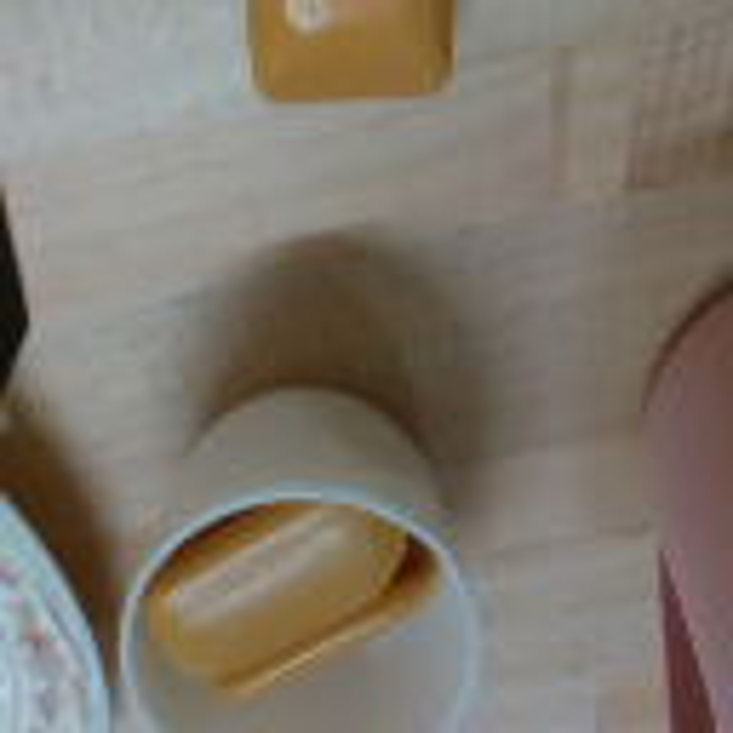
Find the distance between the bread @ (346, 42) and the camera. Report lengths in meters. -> About 0.148 meters from the camera.
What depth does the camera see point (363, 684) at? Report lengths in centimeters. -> I'd estimate 25.0 centimeters.
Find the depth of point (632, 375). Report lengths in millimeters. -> Its depth is about 227 millimeters.
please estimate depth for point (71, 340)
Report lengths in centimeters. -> Its depth is about 20.9 centimeters.
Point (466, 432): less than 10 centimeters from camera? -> No.
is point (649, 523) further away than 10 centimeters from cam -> Yes.
